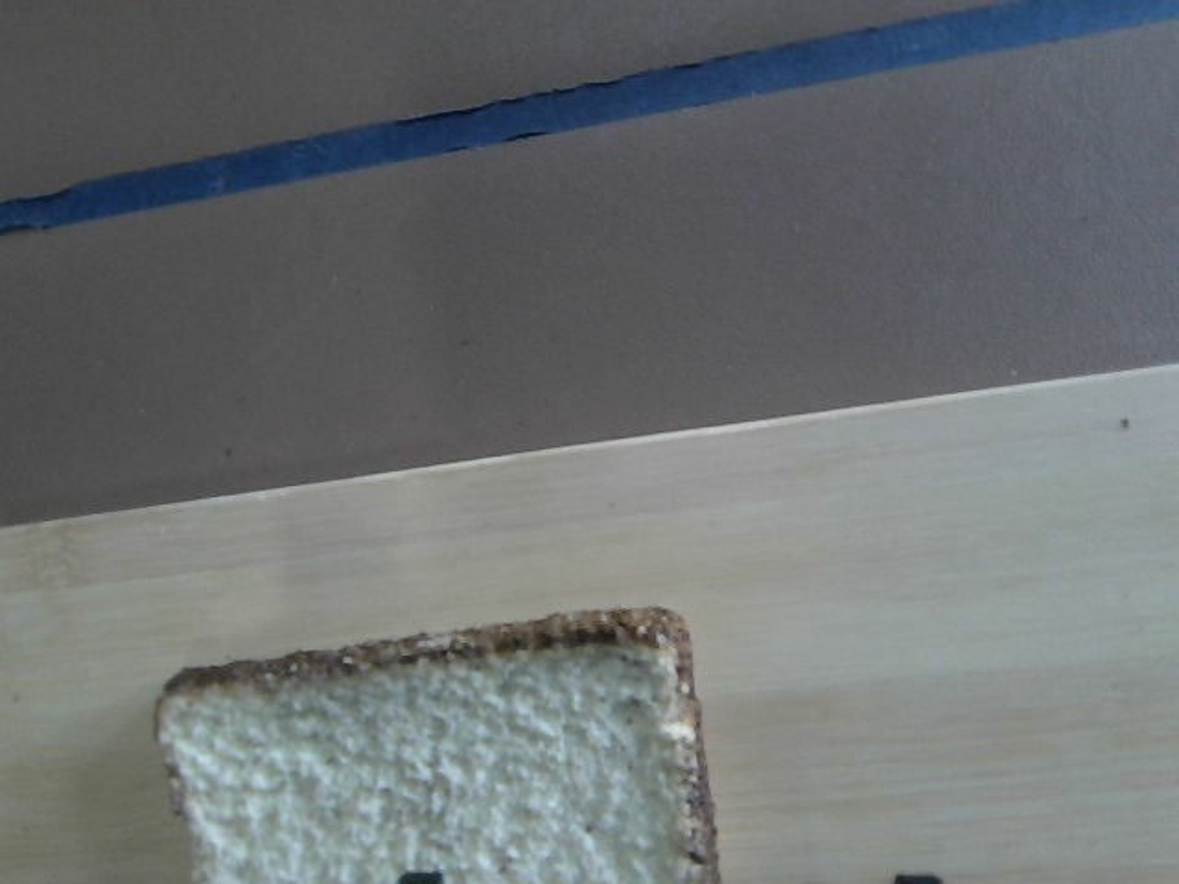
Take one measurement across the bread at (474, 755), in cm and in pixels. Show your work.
True size ≈ 10.7 cm
Edge pixels: (170, 772), (700, 744)
Size in the image = sqrt((700 - 170)^2 + (772 - 744)^2) = 531 px
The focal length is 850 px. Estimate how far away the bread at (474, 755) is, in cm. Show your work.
Depth = focal length * true size / size in the image = 850 * 10.7 / 531 = 17.1 cm
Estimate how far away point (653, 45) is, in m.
0.196
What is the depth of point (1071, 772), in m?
0.163
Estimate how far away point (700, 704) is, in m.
0.173
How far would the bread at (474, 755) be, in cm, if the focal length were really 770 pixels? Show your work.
Depth = focal length * true size / size in the image = 770 * 10.7 / 531 = 15.5 cm
